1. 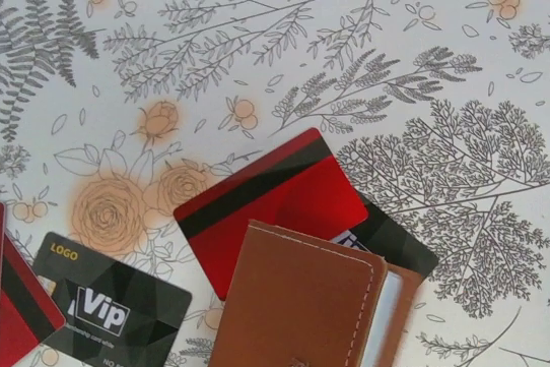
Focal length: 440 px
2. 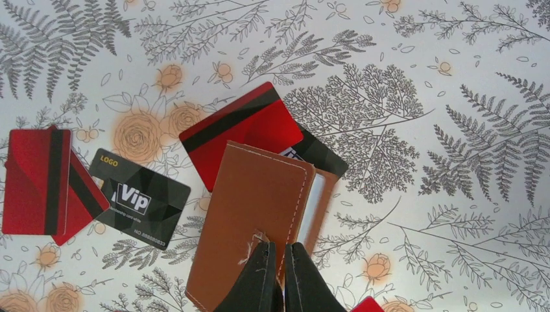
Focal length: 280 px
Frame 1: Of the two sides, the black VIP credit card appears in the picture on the left.
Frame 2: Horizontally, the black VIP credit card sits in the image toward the left.
